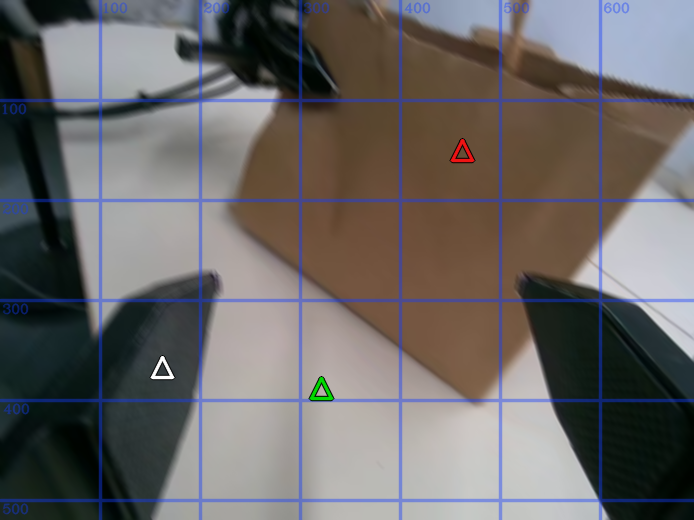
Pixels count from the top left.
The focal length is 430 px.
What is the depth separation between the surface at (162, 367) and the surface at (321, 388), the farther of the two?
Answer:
~15.4cm
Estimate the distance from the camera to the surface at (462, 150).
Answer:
~20.6cm
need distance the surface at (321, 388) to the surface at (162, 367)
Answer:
~16.2cm
